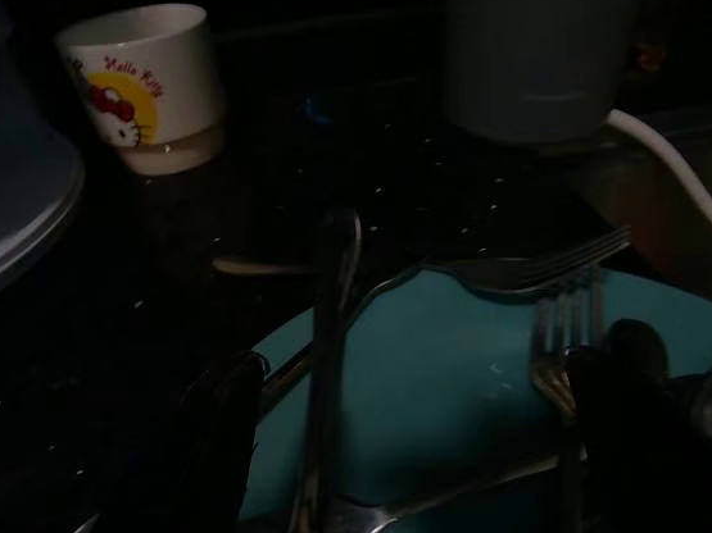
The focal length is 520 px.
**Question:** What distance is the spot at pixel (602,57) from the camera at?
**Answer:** ~28.7cm

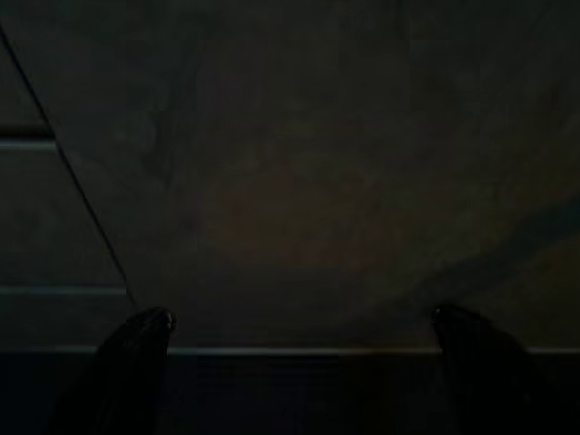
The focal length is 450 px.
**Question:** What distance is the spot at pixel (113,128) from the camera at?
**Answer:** ~27.8cm

